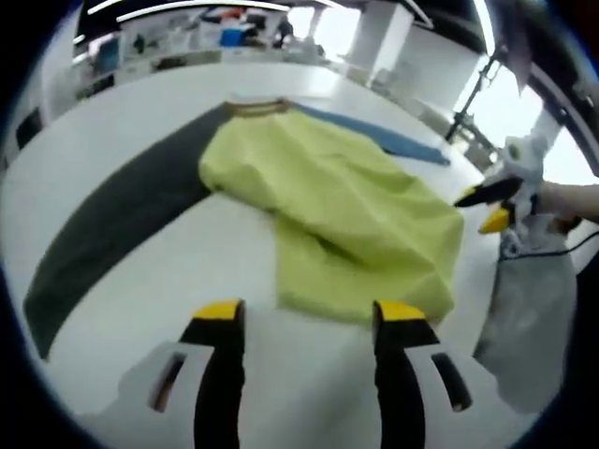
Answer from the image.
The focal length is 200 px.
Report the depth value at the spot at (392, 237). 0.151 m
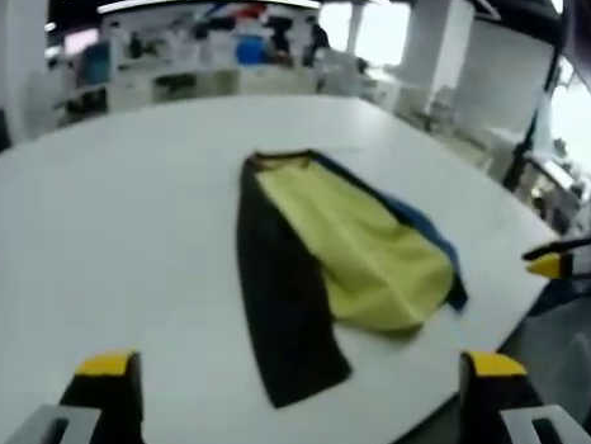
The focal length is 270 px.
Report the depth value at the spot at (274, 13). 4.011 m
